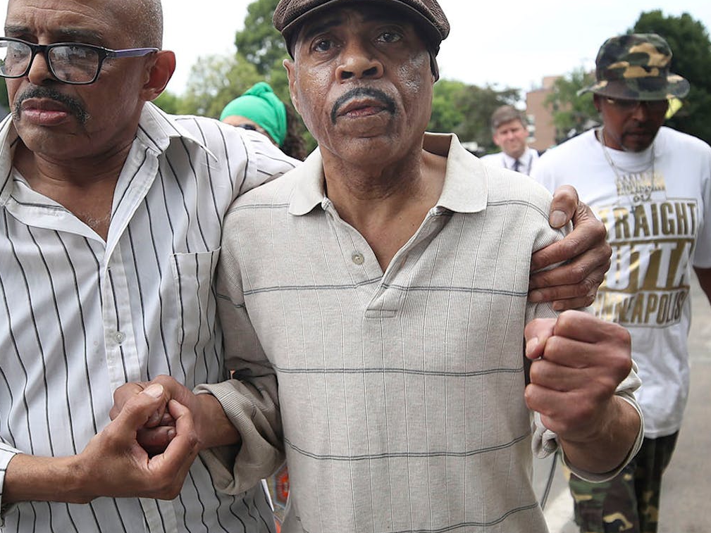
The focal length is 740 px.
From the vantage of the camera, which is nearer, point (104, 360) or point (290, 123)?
point (104, 360)

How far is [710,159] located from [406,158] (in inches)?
79.8

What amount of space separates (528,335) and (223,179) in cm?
87

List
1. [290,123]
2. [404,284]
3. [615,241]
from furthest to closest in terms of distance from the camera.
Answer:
[290,123] > [615,241] > [404,284]

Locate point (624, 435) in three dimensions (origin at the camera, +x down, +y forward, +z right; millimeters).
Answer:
(342, 1547, 544)

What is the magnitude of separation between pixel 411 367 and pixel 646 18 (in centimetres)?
5012

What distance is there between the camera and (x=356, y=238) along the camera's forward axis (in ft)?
5.46

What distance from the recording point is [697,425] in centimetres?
595

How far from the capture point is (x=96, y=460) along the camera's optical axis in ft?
4.77

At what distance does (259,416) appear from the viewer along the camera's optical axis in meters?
1.77

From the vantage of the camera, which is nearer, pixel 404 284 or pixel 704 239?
pixel 404 284

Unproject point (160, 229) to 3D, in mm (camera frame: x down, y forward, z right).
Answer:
(-86, 1718, -459)

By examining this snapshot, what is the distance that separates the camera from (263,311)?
1.72 metres

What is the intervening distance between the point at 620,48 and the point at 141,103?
2404mm

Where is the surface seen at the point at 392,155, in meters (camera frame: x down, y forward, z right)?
(-0.25, 1.66, 0.08)

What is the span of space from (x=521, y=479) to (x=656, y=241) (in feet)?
5.62

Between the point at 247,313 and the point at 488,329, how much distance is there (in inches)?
23.2

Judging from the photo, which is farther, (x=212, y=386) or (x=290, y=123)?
(x=290, y=123)

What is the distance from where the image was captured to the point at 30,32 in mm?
1556

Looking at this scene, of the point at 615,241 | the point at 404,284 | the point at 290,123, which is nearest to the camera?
the point at 404,284

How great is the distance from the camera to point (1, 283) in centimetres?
159

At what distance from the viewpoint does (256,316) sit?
5.73 ft

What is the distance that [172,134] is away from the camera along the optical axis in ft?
5.97
